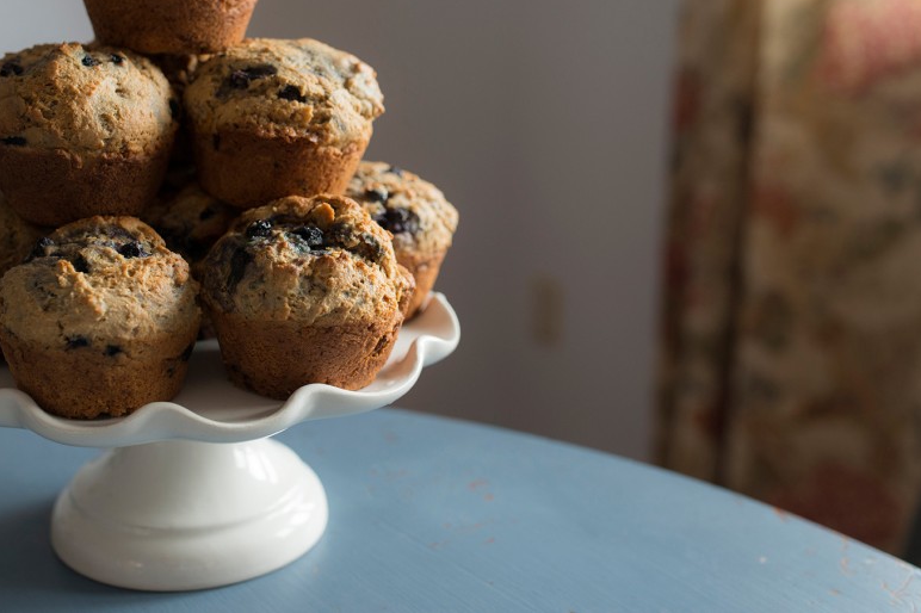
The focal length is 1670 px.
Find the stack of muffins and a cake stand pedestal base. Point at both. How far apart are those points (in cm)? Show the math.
Stack of muffins: at (167, 190), depth ≈ 64.7 cm
Cake stand pedestal base: at (190, 514), depth ≈ 62.5 cm
Offset in the image plane ≈ 12.2 cm
Depth offset = 64.7 - 62.5 = 2.2 cm
Distance = √(offset in the image plane² + depth offset²) = √(12.2² + 2.2²) = 12.4 cm
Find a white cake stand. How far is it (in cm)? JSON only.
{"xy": [185, 460], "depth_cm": 63.5}
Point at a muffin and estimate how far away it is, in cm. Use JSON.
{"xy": [304, 297], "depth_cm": 58.3}
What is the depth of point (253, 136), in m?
0.608
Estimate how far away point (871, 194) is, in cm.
96.8
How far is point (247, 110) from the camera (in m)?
0.609
